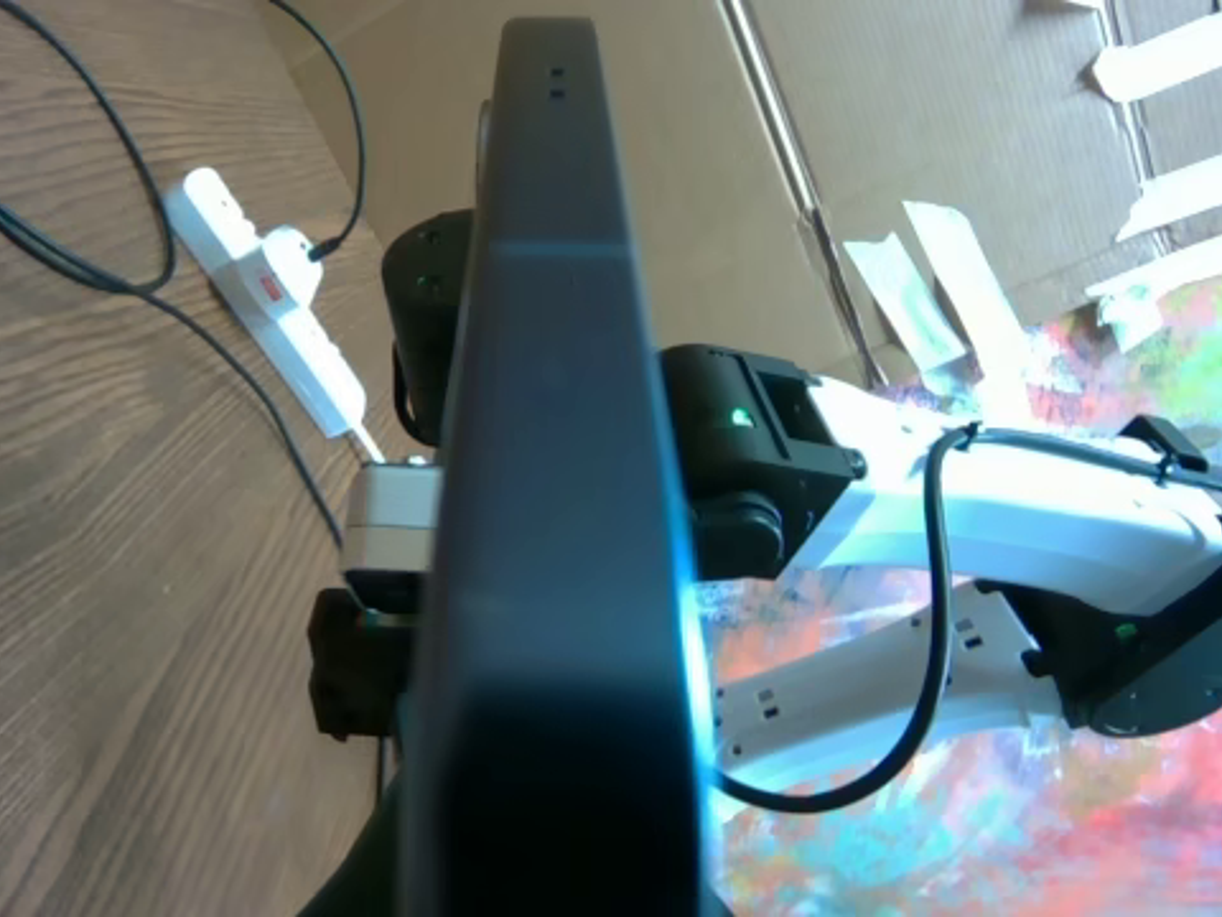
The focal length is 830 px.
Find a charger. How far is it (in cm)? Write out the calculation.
Position in the image: (266, 276)
Opposite edges: (193, 170), (366, 404)
Apparent size = √((366 − 193)² + (404 − 170)²) = 291 px
True size ≈ 20.2 cm
Depth = focal length × true size / apparent size = 830 × 20.2 / 291 = 57.6 cm
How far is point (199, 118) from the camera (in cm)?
63.3
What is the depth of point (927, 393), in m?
0.922
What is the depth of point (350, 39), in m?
0.859
